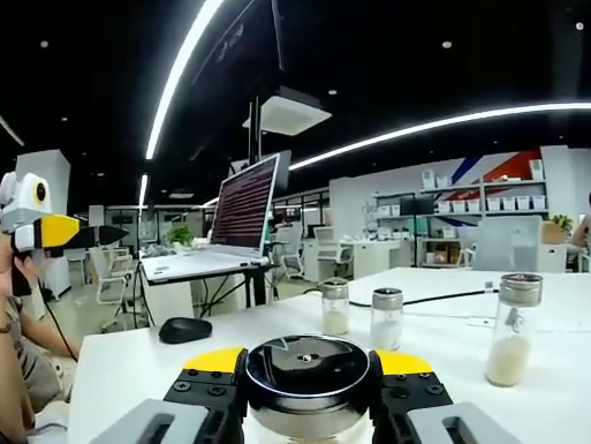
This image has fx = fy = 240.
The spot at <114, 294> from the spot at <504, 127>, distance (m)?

6.20

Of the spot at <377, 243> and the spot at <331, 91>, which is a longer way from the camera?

spot at <377, 243>

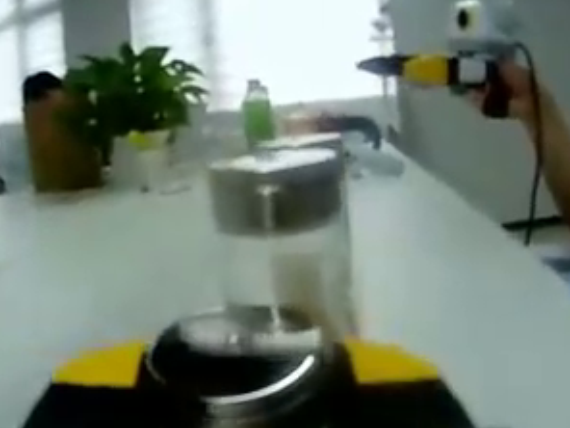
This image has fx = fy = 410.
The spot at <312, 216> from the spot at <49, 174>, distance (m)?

1.04

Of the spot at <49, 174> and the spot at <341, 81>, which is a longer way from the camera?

spot at <341, 81>

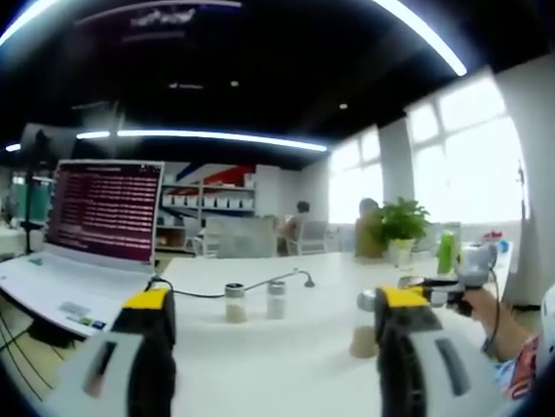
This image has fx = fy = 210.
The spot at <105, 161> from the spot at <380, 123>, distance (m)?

3.68

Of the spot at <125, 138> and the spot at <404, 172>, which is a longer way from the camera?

spot at <125, 138>

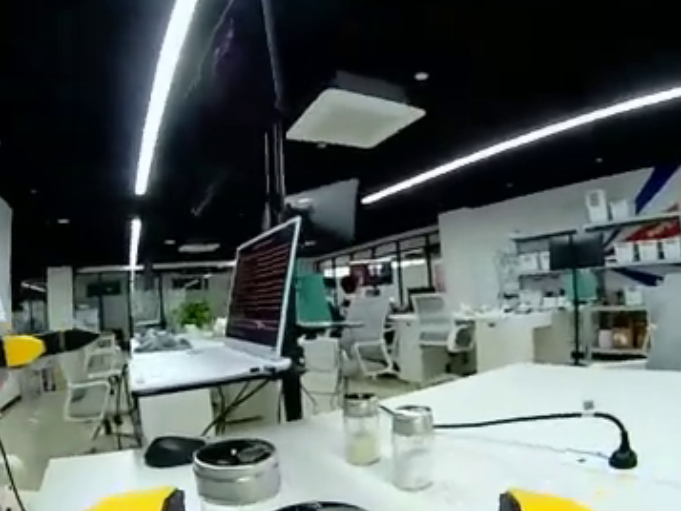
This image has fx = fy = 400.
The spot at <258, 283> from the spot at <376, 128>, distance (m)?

3.00

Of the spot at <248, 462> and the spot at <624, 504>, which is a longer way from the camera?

spot at <624, 504>

